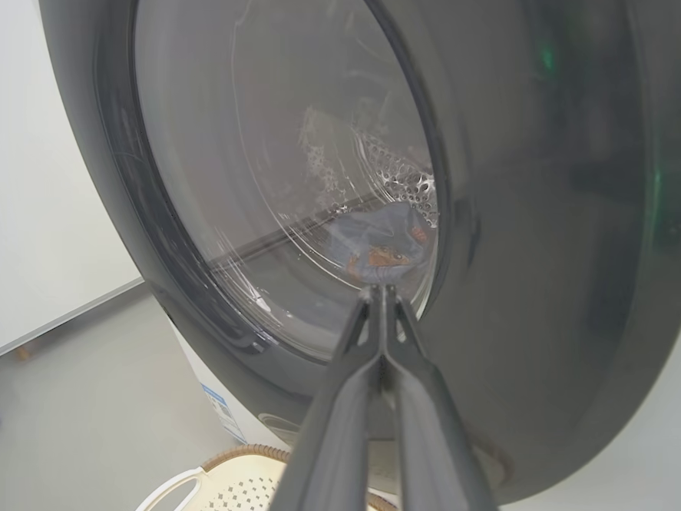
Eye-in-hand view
Between the spot at pixel [73, 485] and the spot at pixel [119, 392], the one that comes first in depth is the spot at pixel [73, 485].
Between the spot at pixel [33, 400] and the spot at pixel [14, 373], the one that comes first in depth is the spot at pixel [33, 400].
Between the spot at pixel [12, 258] and the spot at pixel [627, 461], the one that comes first in depth is the spot at pixel [627, 461].
Looking through the camera, the spot at pixel [112, 350] is about 104 cm away.
The Euclidean distance from the spot at pixel [627, 461] to the spot at pixel [112, 350] measures 117 cm.
